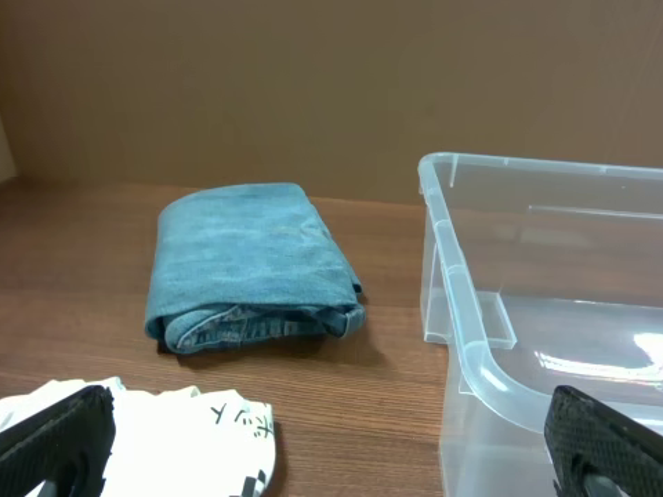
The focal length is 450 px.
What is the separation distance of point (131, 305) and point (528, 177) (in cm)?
36.0

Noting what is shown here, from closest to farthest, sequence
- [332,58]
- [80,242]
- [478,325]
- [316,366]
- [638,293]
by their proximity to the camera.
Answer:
1. [478,325]
2. [316,366]
3. [638,293]
4. [80,242]
5. [332,58]

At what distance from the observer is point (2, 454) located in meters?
0.065

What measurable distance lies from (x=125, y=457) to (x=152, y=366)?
3.89 inches

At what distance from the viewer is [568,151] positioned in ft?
1.822

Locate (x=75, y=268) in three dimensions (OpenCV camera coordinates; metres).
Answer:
(-0.254, 0.020, 0.444)

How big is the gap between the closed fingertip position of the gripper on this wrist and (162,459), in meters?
0.187

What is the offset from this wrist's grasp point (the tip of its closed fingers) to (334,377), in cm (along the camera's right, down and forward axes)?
(0.3, 6.2, 23.8)

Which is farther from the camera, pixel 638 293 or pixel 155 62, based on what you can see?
pixel 155 62

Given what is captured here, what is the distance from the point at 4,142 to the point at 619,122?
80.8 cm

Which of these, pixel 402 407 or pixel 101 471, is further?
pixel 402 407

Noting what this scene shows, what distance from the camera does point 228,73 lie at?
1.827 ft

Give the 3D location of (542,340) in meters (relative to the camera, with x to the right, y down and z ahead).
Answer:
(0.179, 0.078, 0.377)

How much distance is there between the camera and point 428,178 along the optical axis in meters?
0.325

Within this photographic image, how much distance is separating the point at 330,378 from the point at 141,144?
452mm

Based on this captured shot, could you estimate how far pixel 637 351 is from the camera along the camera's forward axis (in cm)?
37.1

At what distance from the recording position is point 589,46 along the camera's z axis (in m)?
0.497

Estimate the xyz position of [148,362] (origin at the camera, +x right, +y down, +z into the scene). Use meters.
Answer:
(-0.138, 0.086, 0.337)

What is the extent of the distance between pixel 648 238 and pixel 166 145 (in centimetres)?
56.5

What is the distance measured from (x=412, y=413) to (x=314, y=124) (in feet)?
1.279

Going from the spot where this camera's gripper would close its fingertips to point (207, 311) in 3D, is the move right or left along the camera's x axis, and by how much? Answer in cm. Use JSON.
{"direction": "left", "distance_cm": 8.9}

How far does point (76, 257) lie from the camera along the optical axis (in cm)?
46.2

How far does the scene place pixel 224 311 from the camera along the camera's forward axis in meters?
0.328

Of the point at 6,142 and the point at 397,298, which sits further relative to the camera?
the point at 6,142

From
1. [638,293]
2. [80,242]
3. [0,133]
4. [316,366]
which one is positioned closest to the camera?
[316,366]

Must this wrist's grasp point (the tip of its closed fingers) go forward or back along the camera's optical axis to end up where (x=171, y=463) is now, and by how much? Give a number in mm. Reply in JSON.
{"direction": "forward", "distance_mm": 141}

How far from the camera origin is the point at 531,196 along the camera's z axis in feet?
1.245
